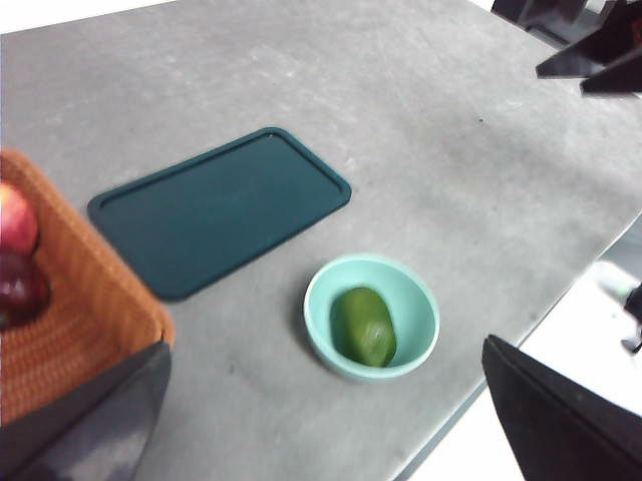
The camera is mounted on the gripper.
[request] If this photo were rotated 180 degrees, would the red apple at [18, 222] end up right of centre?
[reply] yes
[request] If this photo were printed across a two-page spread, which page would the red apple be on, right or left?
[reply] left
